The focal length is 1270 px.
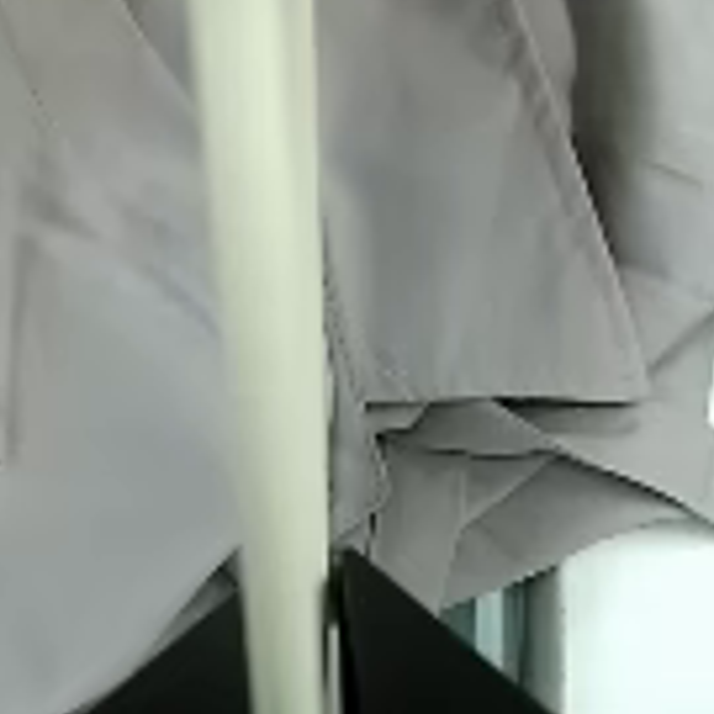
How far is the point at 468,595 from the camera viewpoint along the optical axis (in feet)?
0.953

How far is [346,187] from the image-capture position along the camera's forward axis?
28.5 cm

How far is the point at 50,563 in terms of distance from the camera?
235 millimetres

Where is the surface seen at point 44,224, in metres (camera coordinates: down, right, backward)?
(-0.026, -0.061, -0.246)

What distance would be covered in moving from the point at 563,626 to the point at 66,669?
0.135 meters

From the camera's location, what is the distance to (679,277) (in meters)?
0.308

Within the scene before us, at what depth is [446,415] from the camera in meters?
0.289

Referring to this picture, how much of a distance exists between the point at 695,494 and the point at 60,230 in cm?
16.4

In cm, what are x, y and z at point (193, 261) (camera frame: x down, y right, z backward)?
(-1.8, -3.1, -24.4)

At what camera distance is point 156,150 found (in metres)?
0.248

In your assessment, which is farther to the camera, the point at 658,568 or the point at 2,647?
the point at 658,568

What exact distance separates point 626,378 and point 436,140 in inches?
2.72

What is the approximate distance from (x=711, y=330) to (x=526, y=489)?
0.064 m

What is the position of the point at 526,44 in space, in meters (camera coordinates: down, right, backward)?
(-0.071, 0.039, -0.297)

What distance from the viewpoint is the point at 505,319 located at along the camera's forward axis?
0.942 feet

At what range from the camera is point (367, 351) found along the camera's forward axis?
281mm

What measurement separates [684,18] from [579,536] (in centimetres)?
12.6

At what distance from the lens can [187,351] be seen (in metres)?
0.241

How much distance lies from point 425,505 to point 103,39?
0.403 feet
